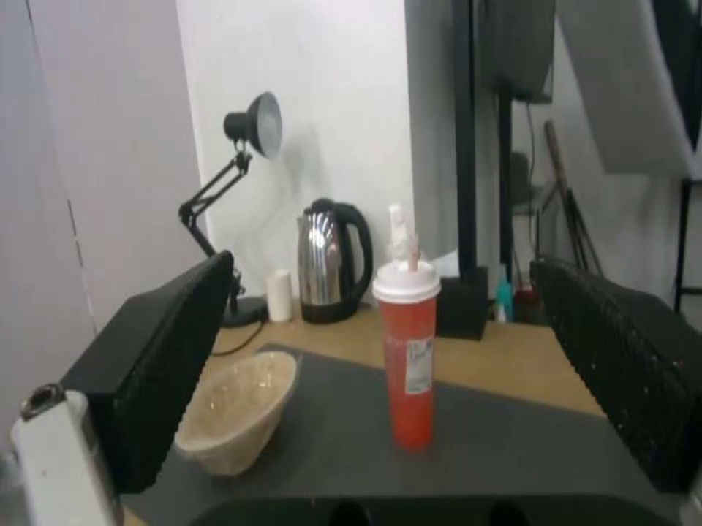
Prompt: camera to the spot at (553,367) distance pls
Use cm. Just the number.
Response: 62.8

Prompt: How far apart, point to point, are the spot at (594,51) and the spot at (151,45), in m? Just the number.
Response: 1.727

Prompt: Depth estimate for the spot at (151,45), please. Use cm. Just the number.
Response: 118.4

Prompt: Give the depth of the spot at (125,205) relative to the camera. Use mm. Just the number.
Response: 1178

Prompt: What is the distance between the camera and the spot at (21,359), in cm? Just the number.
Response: 103.8

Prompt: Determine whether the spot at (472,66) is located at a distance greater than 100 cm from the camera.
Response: No.

